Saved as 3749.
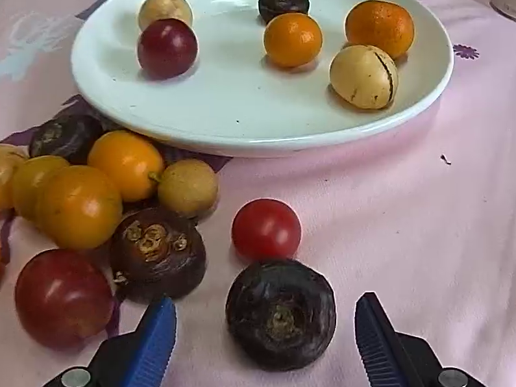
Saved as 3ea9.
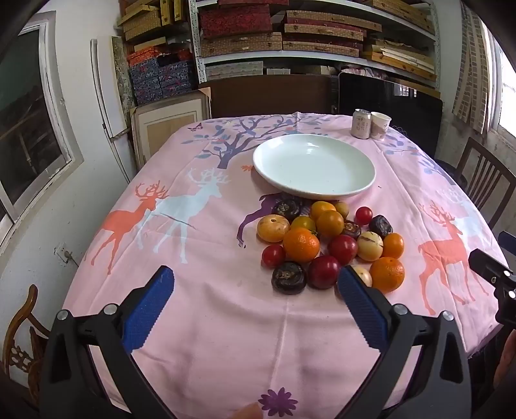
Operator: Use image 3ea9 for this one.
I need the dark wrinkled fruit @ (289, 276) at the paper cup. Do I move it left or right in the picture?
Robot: Right
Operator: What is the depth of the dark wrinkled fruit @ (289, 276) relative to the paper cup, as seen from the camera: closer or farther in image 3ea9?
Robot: Closer
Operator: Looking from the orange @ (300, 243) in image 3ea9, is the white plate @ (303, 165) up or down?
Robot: Up
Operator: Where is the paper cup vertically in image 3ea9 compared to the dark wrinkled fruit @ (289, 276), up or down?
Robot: Up
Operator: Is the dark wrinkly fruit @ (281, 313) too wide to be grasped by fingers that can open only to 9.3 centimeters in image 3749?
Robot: No
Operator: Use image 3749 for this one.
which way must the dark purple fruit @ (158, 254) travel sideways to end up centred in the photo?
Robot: Right
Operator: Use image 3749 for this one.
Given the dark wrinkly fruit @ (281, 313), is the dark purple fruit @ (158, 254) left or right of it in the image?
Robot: Left
